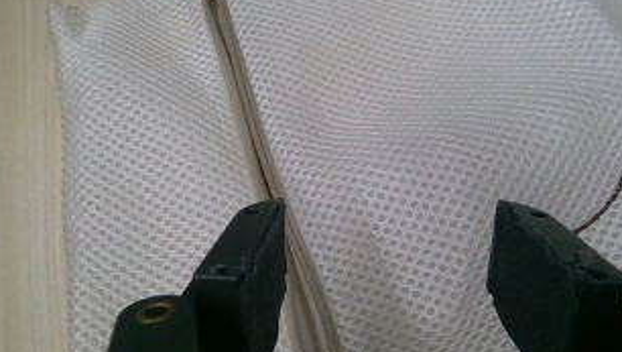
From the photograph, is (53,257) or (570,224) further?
(53,257)

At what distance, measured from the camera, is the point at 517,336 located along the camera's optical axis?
0.083 metres

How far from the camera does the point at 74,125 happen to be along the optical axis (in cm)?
20.4

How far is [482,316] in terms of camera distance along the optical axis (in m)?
0.149

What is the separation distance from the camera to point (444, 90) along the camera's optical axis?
0.191m

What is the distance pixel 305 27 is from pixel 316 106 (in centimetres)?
5.0

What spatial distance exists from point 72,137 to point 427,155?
0.154 m

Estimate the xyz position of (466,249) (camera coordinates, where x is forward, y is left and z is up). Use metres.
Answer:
(0.158, -0.058, -0.027)

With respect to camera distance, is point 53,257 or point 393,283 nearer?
point 393,283

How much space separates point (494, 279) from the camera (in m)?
0.096

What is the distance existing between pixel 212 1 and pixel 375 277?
16.2cm

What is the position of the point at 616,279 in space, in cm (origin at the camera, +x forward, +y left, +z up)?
(6.4, -4.7, -1.6)

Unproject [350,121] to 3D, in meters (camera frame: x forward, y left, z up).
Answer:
(0.190, -0.017, 0.023)

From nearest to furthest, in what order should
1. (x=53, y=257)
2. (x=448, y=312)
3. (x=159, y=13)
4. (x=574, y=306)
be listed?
(x=574, y=306) < (x=448, y=312) < (x=53, y=257) < (x=159, y=13)

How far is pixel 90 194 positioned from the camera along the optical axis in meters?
0.191

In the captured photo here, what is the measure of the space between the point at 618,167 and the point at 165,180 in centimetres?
18.0

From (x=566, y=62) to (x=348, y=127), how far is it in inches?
3.86

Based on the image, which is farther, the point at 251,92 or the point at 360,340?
the point at 251,92

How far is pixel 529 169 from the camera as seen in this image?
0.167m

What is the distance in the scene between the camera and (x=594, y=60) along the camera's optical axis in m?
0.181

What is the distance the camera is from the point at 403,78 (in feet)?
0.651

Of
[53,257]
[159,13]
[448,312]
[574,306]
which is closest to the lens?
[574,306]

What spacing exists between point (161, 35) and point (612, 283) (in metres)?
0.214
